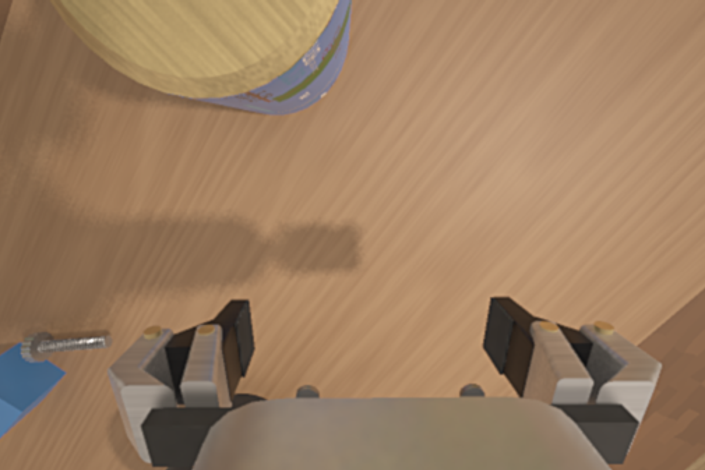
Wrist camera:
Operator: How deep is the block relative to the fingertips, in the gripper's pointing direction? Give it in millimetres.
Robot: 58 millimeters more.
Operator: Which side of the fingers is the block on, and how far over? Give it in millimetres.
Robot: It comes to 215 millimeters to the left.
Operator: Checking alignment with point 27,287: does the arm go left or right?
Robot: I'd say left.
